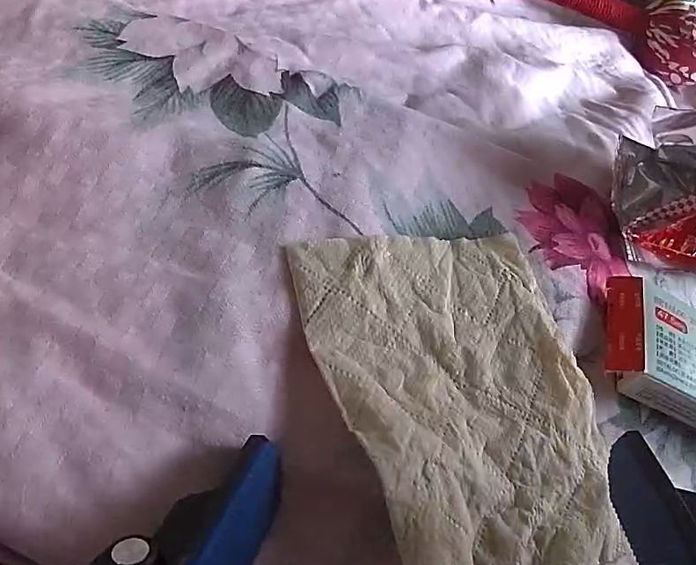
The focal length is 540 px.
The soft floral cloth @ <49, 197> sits 0.14 meters from the camera.
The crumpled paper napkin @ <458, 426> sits 0.14 meters from the camera.
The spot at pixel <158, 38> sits 0.19 meters from the camera.
